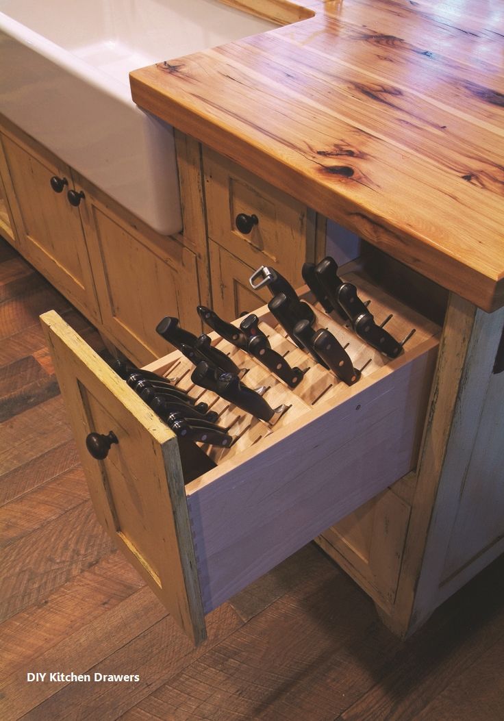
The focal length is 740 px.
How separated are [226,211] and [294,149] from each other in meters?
0.25

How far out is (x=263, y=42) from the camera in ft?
3.89

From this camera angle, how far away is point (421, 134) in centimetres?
93

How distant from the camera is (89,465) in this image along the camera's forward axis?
984mm

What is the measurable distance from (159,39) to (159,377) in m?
1.15

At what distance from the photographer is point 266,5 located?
54.4 inches

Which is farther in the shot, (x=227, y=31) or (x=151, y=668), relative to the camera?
(x=227, y=31)

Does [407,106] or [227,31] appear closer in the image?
[407,106]

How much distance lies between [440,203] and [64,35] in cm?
139

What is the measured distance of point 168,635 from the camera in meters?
1.31

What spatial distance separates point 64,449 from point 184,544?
94 centimetres

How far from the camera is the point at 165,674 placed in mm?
1254

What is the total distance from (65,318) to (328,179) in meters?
1.28

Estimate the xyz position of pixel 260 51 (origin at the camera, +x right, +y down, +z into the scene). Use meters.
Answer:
(0.01, -0.48, 1.16)

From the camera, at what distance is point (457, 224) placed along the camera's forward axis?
2.58 ft

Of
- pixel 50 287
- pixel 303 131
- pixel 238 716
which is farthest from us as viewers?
pixel 50 287

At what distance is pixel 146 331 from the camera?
5.22ft

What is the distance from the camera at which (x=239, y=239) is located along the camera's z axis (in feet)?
3.78

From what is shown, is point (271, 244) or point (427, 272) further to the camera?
point (271, 244)

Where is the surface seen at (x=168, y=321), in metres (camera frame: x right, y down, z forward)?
(-0.10, -0.05, 0.86)

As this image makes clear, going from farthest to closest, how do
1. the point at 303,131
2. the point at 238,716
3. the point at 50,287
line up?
the point at 50,287 → the point at 238,716 → the point at 303,131

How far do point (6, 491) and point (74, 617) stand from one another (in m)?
0.35

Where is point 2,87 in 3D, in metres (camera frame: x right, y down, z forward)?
(-0.53, -0.58, 1.56)
